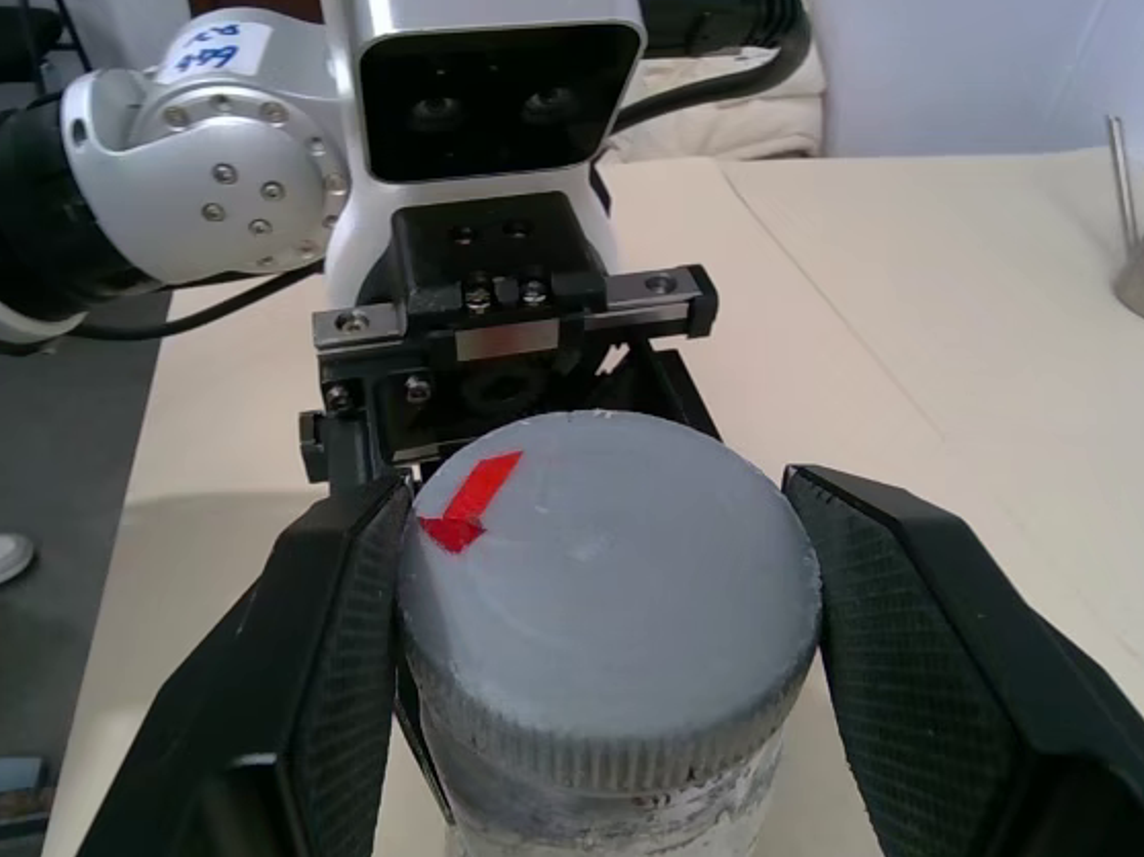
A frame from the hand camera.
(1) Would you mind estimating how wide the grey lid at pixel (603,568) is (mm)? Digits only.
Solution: 46
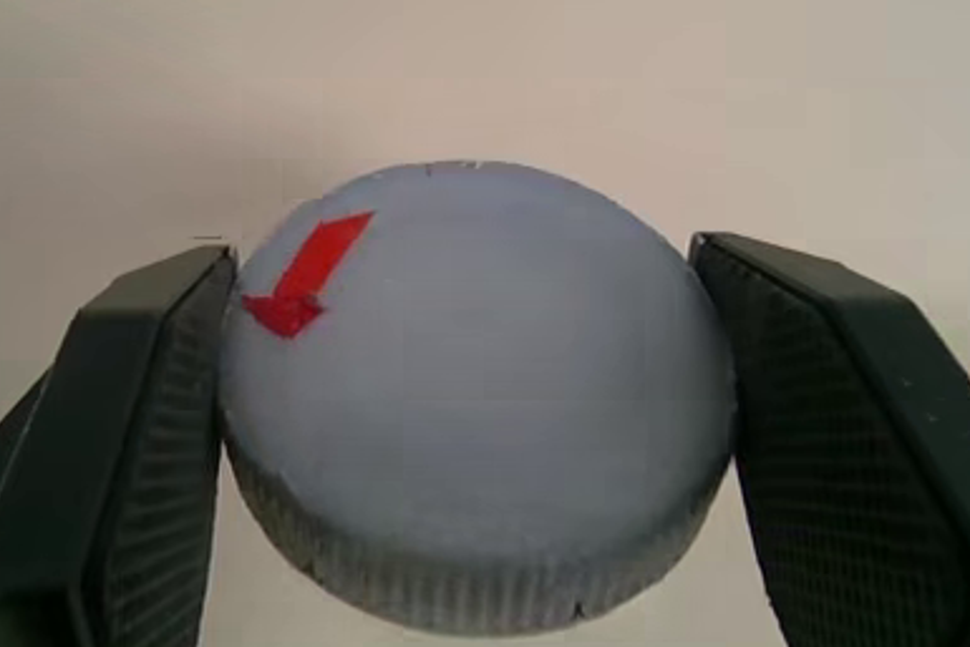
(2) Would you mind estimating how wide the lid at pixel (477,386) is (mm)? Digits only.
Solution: 45
